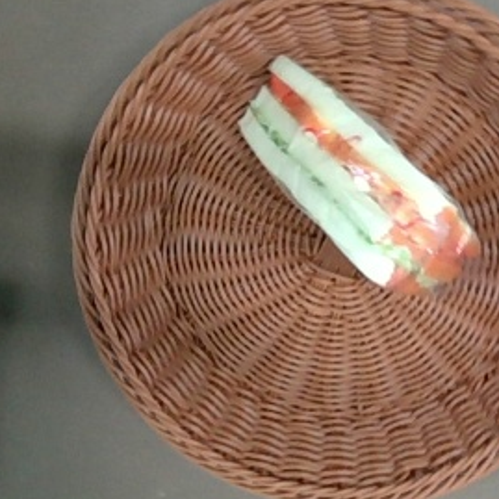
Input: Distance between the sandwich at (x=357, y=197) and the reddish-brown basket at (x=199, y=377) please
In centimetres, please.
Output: 18.1 cm.
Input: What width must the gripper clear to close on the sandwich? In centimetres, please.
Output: 5.0 cm.
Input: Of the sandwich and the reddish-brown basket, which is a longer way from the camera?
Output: The reddish-brown basket.
